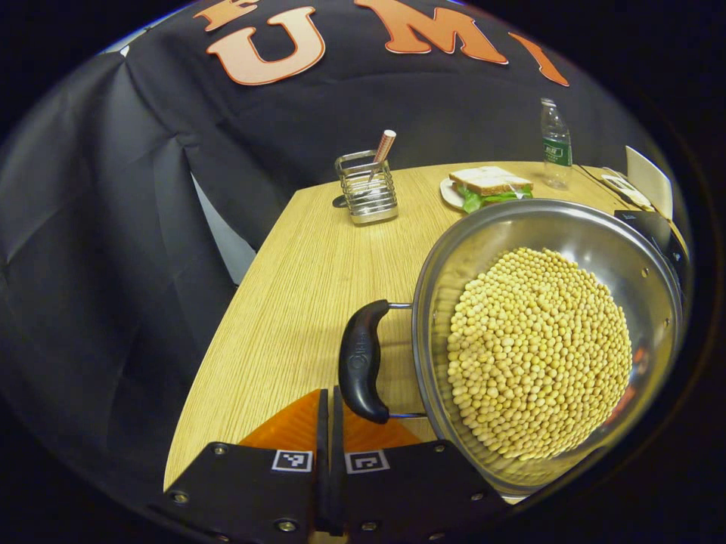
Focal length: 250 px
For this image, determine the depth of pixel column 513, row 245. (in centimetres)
Maybe 18.5 centimetres.
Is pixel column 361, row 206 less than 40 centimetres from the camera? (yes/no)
yes
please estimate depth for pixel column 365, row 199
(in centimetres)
29.6 centimetres or so.
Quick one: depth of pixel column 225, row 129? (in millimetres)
I'd estimate 491 millimetres.
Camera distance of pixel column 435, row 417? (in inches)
Pixel column 435, row 417 sits about 3.4 inches away.
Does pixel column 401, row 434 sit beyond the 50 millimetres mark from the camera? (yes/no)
yes
